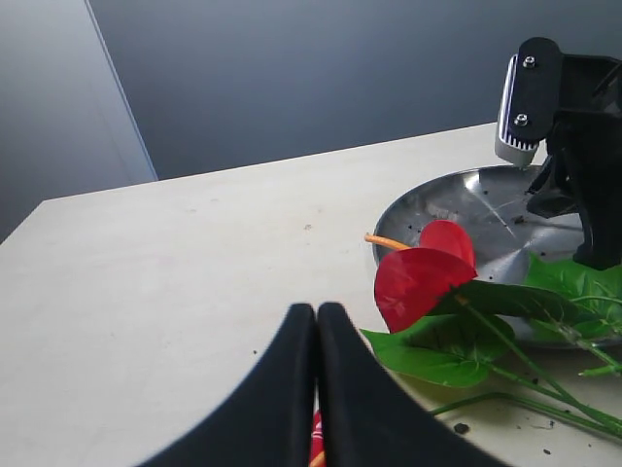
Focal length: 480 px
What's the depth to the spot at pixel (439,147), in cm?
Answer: ~67.8 cm
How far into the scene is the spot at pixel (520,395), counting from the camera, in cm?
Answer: ~31.4 cm
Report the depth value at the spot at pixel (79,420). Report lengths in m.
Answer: ~0.362 m
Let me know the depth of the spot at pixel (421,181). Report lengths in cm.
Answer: ~59.8 cm
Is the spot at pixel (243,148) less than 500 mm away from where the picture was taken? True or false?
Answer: false
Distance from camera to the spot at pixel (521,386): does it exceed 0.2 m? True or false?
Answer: true
